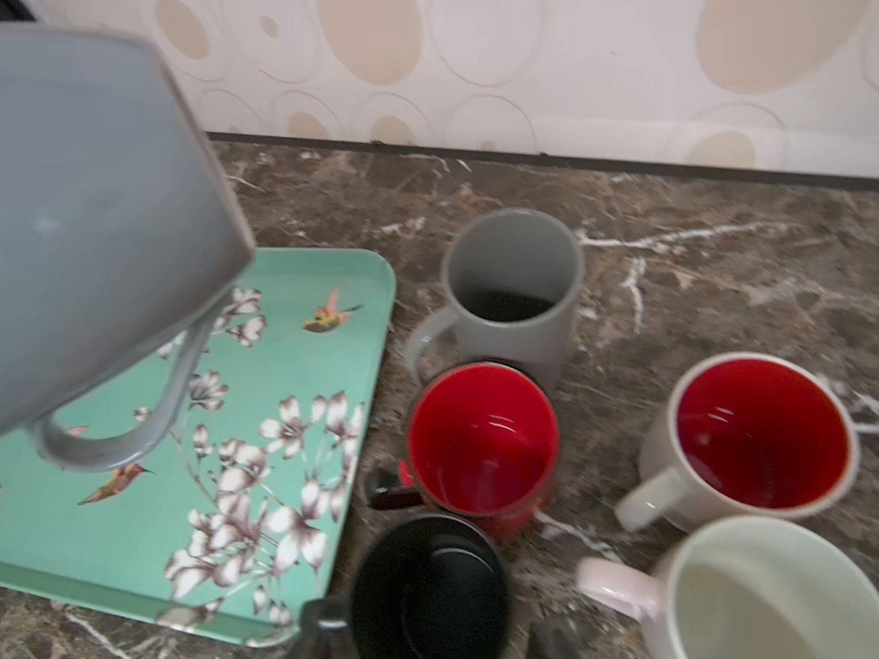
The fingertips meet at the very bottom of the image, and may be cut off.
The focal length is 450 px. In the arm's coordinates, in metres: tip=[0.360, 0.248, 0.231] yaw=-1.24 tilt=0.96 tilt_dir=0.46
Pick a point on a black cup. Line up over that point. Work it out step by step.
Black cup: at (428, 605)
Where the gripper would land: (492, 644)
Offset right in the picture ~ -0.039 m
Offset up in the picture ~ 0.021 m
Picture right, in the arm's axes = (cos(yaw), sin(yaw)) = (cos(-1.24), sin(-1.24)) = (0.325, -0.946)
Picture up, in the arm's axes = (-sin(yaw), cos(yaw)) = (0.946, 0.325)
Move = offset right * picture right + offset up * picture up = -0.039 * (0.325, -0.946) + 0.021 * (0.946, 0.325) = (0.007, 0.044) m
Goal = tip + move = (0.360, 0.248) + (0.007, 0.044) = (0.367, 0.292) m
Length of the move = sqrt(0.007**2 + 0.044**2) = 0.045 m
Already lined up (within 0.02 m)? 0.045 >= 0.02, so no
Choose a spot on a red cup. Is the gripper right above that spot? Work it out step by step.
Red cup: at (483, 446)
Where the gripper would land: (492, 644)
Offset right in the picture ~ 0.003 m
Offset up in the picture ~ 0.119 m
Picture right, in the arm's axes = (cos(yaw), sin(yaw)) = (cos(-1.24), sin(-1.24)) = (0.325, -0.946)
Picture up, in the arm's axes = (-sin(yaw), cos(yaw)) = (0.946, 0.325)
Move = offset right * picture right + offset up * picture up = 0.003 * (0.325, -0.946) + 0.119 * (0.946, 0.325) = (0.114, 0.036) m
Goal = tip + move = (0.360, 0.248) + (0.114, 0.036) = (0.474, 0.284) m
Length of the move = sqrt(0.114**2 + 0.036**2) = 0.120 m
Lined up (within 0.02 m)? 0.120 >= 0.02, so no
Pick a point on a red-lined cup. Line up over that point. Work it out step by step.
Red-lined cup: at (763, 439)
Where the gripper would land: (492, 644)
Offset right in the picture ~ 0.180 m
Offset up in the picture ~ 0.104 m
Picture right, in the arm's axes = (cos(yaw), sin(yaw)) = (cos(-1.24), sin(-1.24)) = (0.325, -0.946)
Picture up, in the arm's axes = (-sin(yaw), cos(yaw)) = (0.946, 0.325)
Move = offset right * picture right + offset up * picture up = 0.180 * (0.325, -0.946) + 0.104 * (0.946, 0.325) = (0.157, -0.136) m
Goal = tip + move = (0.360, 0.248) + (0.157, -0.136) = (0.517, 0.112) m
Length of the move = sqrt(0.157**2 + (-0.136)**2) = 0.208 m
Already lined up (within 0.02 m)? 0.208 >= 0.02, so no
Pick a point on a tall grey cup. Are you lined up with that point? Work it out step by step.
Tall grey cup: at (512, 285)
Where the gripper would land: (492, 644)
Offset right in the picture ~ 0.033 m
Offset up in the picture ~ 0.200 m
Picture right, in the arm's axes = (cos(yaw), sin(yaw)) = (cos(-1.24), sin(-1.24)) = (0.325, -0.946)
Picture up, in the arm's axes = (-sin(yaw), cos(yaw)) = (0.946, 0.325)
Move = offset right * picture right + offset up * picture up = 0.033 * (0.325, -0.946) + 0.200 * (0.946, 0.325) = (0.200, 0.034) m
Goal = tip + move = (0.360, 0.248) + (0.200, 0.034) = (0.560, 0.282) m
Length of the move = sqrt(0.200**2 + 0.034**2) = 0.203 m
Lined up (within 0.02 m)? 0.203 >= 0.02, so no
